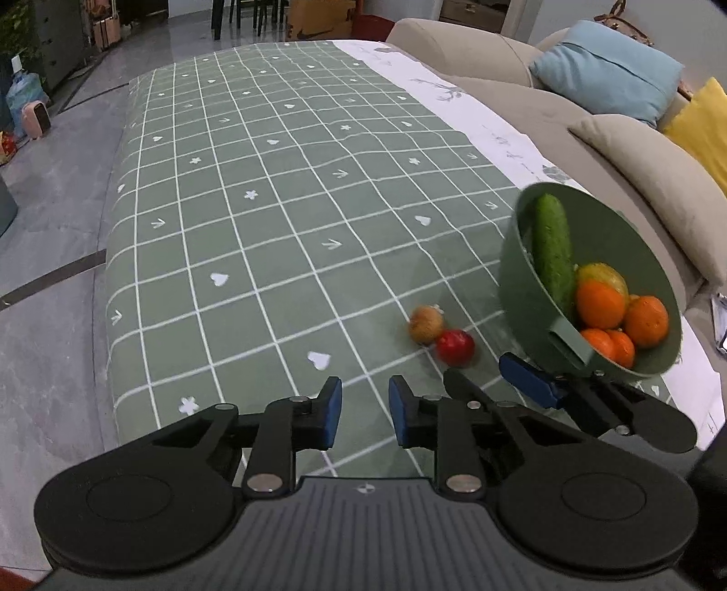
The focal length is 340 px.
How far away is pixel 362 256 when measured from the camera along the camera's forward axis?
0.941 feet

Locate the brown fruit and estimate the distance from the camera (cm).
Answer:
[426, 324], 23.4 cm

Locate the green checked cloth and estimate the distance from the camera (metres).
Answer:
(282, 205), 0.310 metres

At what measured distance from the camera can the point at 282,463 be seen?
0.066 meters

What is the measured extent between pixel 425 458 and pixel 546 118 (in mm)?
706

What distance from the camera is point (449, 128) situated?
17.78 inches

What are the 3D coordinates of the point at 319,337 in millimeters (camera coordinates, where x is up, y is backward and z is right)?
(-24, -241, -33)

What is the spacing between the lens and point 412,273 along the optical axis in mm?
284

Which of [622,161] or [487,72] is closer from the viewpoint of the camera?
[622,161]

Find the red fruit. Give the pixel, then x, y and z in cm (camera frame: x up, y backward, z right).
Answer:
(455, 348), at (-3.1, -22.7, 6.2)

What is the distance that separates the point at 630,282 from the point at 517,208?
16.8 cm

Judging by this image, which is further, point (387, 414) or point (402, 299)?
point (402, 299)

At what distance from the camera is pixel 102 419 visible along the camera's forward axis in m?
0.510

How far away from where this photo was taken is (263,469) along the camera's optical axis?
0.208 feet

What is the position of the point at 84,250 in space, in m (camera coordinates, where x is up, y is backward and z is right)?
(0.152, -0.716, -0.807)

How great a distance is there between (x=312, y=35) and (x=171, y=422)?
252.5 centimetres

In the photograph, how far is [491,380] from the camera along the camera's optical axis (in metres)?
0.240

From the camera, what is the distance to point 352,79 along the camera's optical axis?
1.701 feet

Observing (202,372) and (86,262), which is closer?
(202,372)

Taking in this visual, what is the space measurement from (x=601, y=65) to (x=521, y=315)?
1025mm
